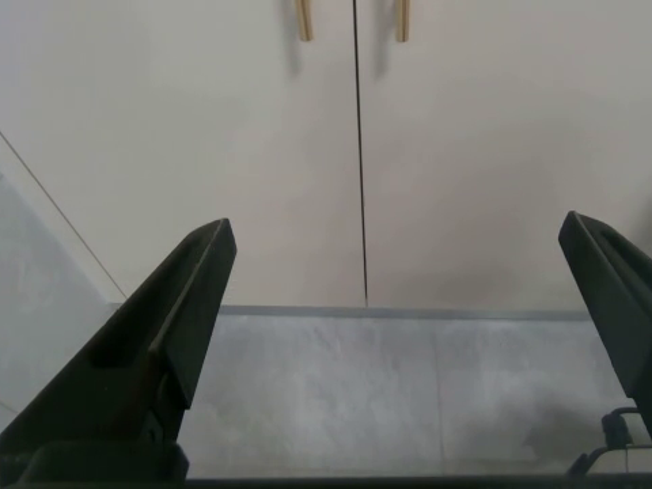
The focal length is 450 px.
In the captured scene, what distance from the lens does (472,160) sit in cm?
46.9

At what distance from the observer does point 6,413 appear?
22.43 inches

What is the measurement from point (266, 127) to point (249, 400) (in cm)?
44.6

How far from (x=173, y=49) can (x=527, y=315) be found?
68.1 cm

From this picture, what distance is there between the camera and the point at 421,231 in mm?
555

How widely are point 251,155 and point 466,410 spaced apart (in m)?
0.502

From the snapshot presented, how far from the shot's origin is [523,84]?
1.307ft

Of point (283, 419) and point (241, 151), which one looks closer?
point (241, 151)

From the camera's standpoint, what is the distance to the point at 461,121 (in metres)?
0.434

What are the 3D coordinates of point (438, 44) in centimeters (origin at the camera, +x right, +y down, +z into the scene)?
(9.6, -17.2, 37.8)

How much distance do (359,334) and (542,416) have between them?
0.319m

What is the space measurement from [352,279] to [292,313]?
0.666 ft

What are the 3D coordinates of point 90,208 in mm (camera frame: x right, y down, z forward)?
(-279, -43, 557)

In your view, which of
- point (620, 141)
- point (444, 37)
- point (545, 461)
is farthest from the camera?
point (545, 461)

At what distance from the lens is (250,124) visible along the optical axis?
454mm

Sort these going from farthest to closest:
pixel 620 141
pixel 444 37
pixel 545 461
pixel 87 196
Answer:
1. pixel 545 461
2. pixel 87 196
3. pixel 620 141
4. pixel 444 37

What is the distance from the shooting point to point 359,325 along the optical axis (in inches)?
30.93

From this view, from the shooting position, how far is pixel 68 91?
0.440m

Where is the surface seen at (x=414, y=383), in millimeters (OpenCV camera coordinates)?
(144, 225, 712)

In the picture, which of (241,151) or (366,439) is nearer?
(241,151)

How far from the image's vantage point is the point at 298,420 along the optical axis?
0.686 metres

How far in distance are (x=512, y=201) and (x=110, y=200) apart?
470mm

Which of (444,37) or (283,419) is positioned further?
(283,419)
